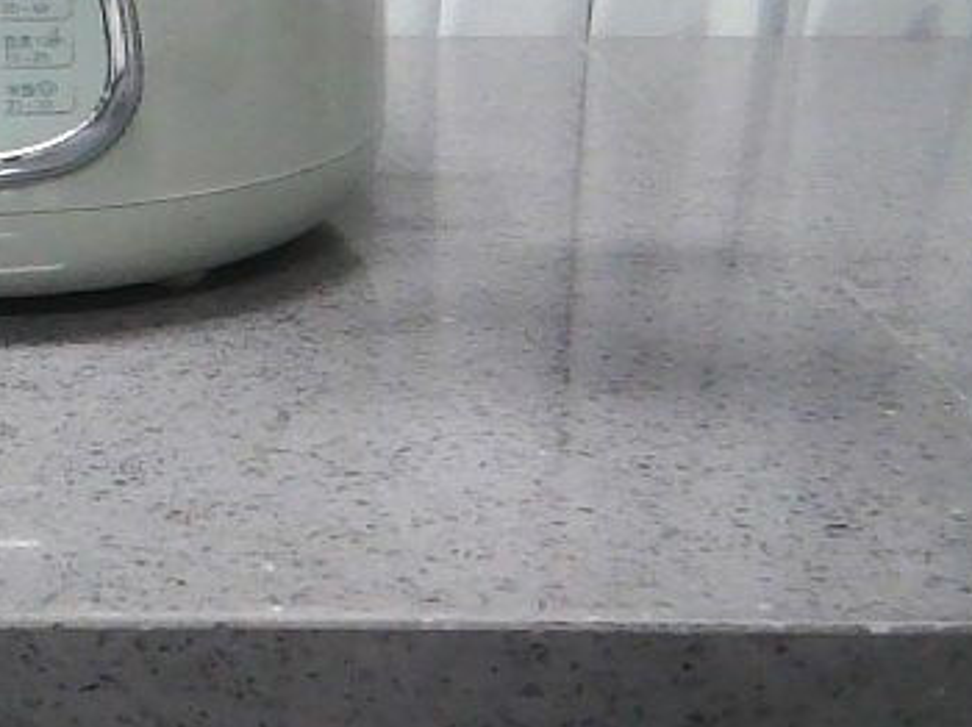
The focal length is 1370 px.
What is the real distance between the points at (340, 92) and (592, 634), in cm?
20.3
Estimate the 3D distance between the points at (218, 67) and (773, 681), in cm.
20.8
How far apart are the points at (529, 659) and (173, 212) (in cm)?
16.9
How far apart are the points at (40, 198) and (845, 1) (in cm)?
64.7
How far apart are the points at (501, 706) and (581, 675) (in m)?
0.02
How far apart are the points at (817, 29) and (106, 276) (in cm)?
62.6
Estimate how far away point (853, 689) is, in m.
0.25
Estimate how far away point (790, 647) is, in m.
0.25
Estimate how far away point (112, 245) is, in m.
0.36
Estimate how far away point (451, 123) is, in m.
0.85
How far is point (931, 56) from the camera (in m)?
0.83
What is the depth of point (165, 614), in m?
0.25
